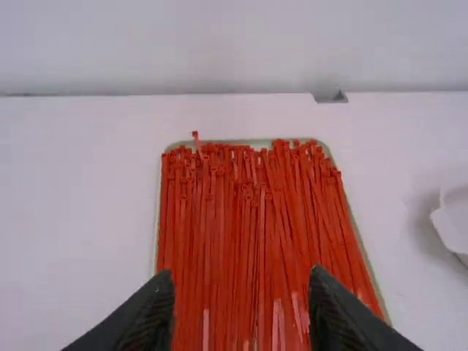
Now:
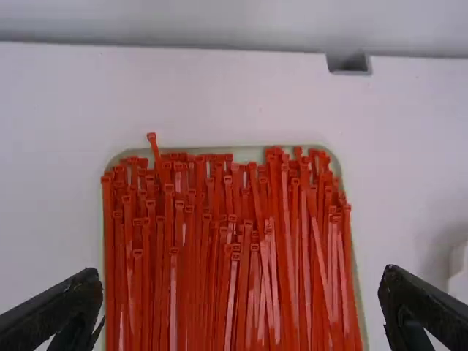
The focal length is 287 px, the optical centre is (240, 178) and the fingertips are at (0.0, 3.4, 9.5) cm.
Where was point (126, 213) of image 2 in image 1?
[177, 174]
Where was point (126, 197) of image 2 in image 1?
[177, 167]
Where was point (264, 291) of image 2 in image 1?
[278, 227]
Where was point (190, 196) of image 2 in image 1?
[220, 167]
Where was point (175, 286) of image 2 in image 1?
[209, 219]
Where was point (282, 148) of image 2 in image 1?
[285, 140]
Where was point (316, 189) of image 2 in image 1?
[312, 164]
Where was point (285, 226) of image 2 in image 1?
[291, 186]
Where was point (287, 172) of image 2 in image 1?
[289, 153]
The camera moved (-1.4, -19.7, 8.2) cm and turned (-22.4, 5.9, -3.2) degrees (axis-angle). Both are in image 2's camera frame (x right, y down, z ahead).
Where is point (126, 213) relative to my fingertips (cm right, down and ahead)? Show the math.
In image 1: (177, 174)
Lens distortion: small
With the camera's turn undone = (177, 174) rotated by (22.4, -5.9, 3.2) degrees = (141, 48)
Disparity in y = 48 - 213 = -165 px
Pixels from centre = 48 - 178 = -130 px
Depth = (focal length · move down - pixels from centre · move ahead) / disparity = (287 · (-19.7) - (-130) · 8.2) / (-165) = (-5653.9 - (-1066)) / (-165) = -4587.9 / (-165) = 27.8 cm
Right of the camera = (x - centre x) · depth / focal length = (126 - 240) · 27.8 / 287 = -11.0 cm
Down from the camera = (y - centre y) · depth / focal length = (213 - 178) · 27.8 / 287 = 3.4 cm
Offset = (right, down, depth) - fingertips = (-11.0, 3.4, 27.8) - (0.0, 3.4, 9.5) = (-11.0, 0.0, 18.3) cm
Between the fingers? no
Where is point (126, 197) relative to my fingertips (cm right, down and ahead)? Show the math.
In image 1: (177, 167)
Lens distortion: small
With the camera's turn undone = (177, 167) rotated by (22.4, -5.9, 3.2) degrees = (141, 39)
Disparity in y = 39 - 197 = -158 px
Pixels from centre = 39 - 178 = -139 px
Depth = (focal length · move down - pixels from centre · move ahead) / disparity = (287 · (-19.7) - (-139) · 8.2) / (-158) = (-5653.9 - (-1139.8)) / (-158) = -4514.1 / (-158) = 28.6 cm
Right of the camera = (x - centre x) · depth / focal length = (126 - 240) · 28.6 / 287 = -11.4 cm
Down from the camera = (y - centre y) · depth / focal length = (197 - 178) · 28.6 / 287 = 1.9 cm
Offset = (right, down, depth) - fingertips = (-11.4, 1.9, 28.6) - (0.0, 3.4, 9.5) = (-11.4, -1.5, 19.1) cm
Between the fingers? no
